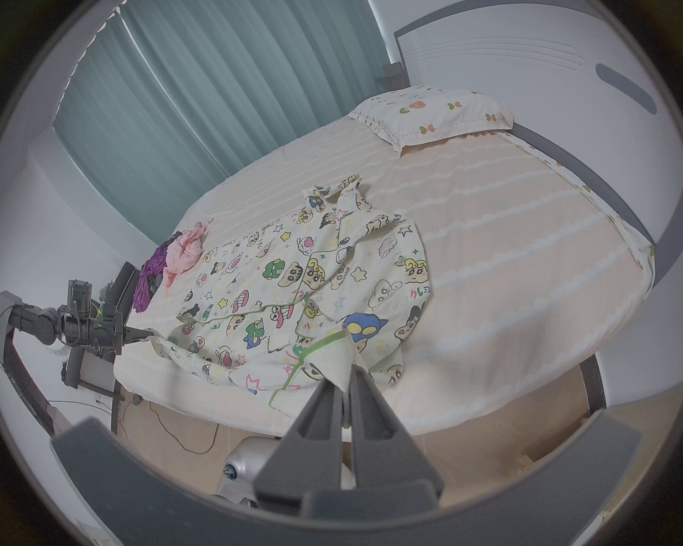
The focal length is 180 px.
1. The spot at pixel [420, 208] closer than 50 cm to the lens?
yes
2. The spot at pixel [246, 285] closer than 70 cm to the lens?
yes
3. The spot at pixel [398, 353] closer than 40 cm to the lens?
yes
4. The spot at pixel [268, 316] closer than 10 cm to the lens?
no
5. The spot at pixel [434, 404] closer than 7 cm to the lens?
no
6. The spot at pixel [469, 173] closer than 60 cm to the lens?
yes
